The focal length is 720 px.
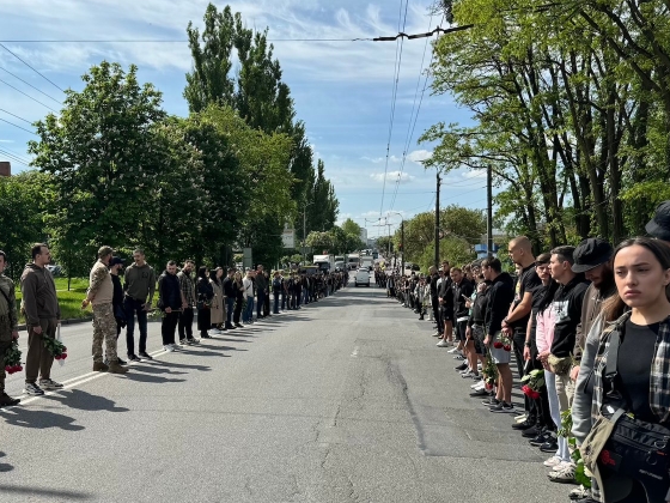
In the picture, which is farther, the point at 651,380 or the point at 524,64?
the point at 524,64

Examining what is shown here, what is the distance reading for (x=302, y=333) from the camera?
2034cm

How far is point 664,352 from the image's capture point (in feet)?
9.45

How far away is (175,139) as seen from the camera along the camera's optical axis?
37.2 m

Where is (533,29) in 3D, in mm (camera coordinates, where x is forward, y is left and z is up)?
(15981, -4236, 4761)

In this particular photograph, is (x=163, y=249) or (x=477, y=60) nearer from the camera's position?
(x=477, y=60)

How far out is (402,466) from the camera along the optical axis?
20.2 ft

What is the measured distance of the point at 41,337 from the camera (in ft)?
31.2

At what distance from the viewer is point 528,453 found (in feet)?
22.7

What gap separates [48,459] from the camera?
238 inches

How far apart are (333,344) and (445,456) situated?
10.6 m

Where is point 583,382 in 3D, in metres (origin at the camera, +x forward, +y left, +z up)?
(3.52, -1.18, -0.63)

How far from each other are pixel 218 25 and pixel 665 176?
3788 cm

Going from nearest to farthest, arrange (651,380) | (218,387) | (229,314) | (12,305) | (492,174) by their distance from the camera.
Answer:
(651,380), (12,305), (218,387), (229,314), (492,174)

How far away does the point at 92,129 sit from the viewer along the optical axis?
30.3 m

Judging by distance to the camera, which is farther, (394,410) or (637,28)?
(637,28)

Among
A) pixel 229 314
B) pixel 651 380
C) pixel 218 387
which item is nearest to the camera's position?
pixel 651 380

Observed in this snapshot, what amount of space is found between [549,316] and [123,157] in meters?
26.4

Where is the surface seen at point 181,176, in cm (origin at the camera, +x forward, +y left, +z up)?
(3606, 774, 376)

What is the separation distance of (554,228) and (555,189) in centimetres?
151

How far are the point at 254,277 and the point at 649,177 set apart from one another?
13.4m

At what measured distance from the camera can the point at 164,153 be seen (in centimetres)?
3121

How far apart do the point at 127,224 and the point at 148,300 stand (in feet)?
58.3
